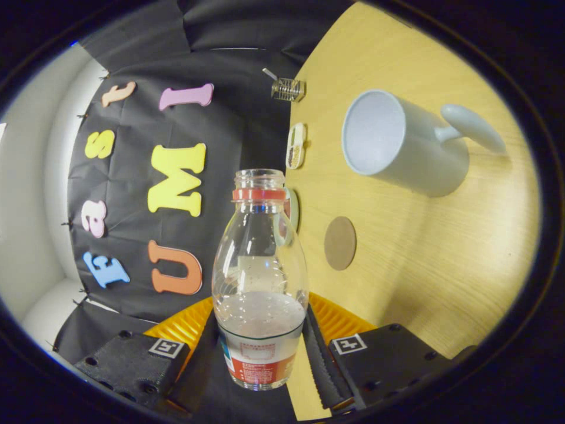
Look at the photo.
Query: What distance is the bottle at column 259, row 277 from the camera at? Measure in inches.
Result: The depth is 3.7 in.
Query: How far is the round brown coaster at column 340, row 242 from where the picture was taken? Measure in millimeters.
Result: Approximately 304 mm.
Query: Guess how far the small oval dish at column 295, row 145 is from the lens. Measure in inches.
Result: I'd estimate 22.1 in.
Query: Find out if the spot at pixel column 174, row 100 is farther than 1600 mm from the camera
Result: No.
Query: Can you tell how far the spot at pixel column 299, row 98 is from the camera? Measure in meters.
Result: I'd estimate 0.539 m.
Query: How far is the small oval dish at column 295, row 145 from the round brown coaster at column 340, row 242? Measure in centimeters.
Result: 39.4 cm or so.
